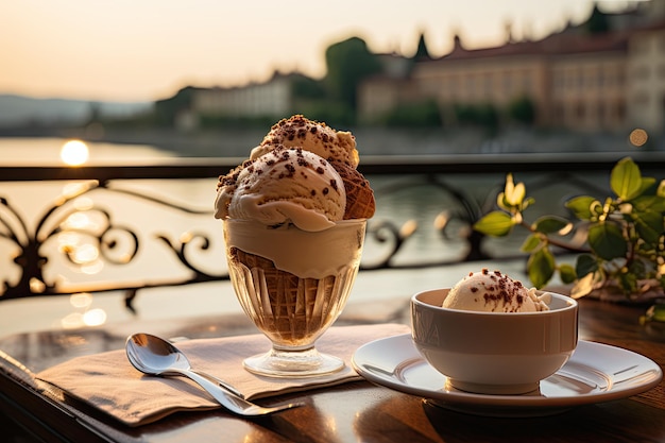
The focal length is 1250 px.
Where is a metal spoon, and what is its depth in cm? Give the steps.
Position in the image: (178, 363)
Endpoints: (128, 342), (297, 406)
Size in pixels = sqrt((297 - 128)**2 + (406 - 342)**2) = 181 px
Physical size ~ 12.0 cm
Distance from the camera = focal length * physical size / size in pixels = 1250 * 12.0 / 181 = 82.9 cm
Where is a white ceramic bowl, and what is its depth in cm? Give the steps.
Position in the image: (494, 342)
Endpoints: (413, 338), (575, 346)
Size in pixels = sqrt((575 - 413)**2 + (346 - 338)**2) = 162 px
Physical size ~ 9.4 cm
Distance from the camera = focal length * physical size / size in pixels = 1250 * 9.4 / 162 = 72.5 cm
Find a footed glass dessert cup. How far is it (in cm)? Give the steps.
Position in the image: (293, 289)
Endpoints: (292, 376), (293, 225)
Size in pixels = sqrt((293 - 292)**2 + (376 - 225)**2) = 151 px
Physical size ~ 10.0 cm
Distance from the camera = focal length * physical size / size in pixels = 1250 * 10.0 / 151 = 82.8 cm
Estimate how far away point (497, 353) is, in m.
0.72
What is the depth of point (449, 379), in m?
0.76
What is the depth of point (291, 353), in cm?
84.8
